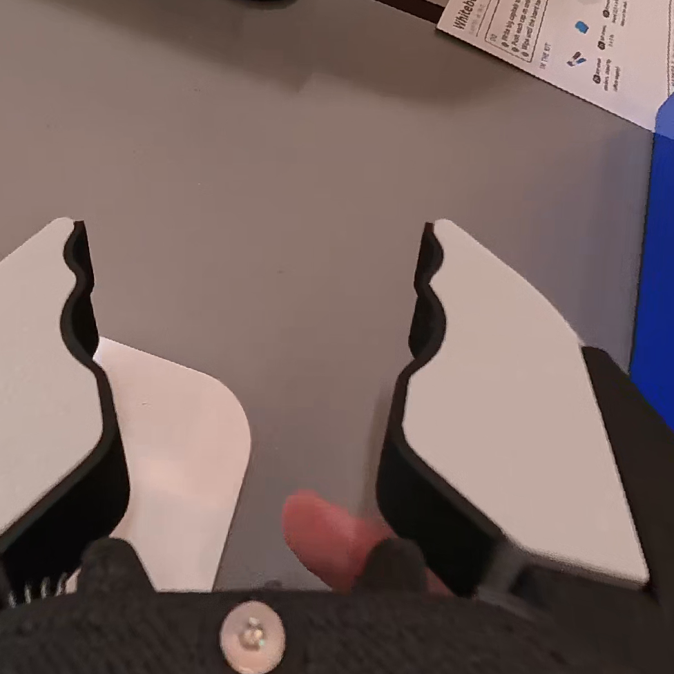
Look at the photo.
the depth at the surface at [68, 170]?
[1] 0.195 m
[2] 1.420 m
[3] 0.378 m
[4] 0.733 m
[1]
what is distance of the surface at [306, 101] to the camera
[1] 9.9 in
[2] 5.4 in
[1]
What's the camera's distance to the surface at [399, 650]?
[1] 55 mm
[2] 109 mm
[1]
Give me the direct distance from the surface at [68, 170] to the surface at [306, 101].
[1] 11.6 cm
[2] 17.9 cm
[1]
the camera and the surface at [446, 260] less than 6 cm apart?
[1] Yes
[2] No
[2]
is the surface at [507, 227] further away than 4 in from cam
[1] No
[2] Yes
[2]
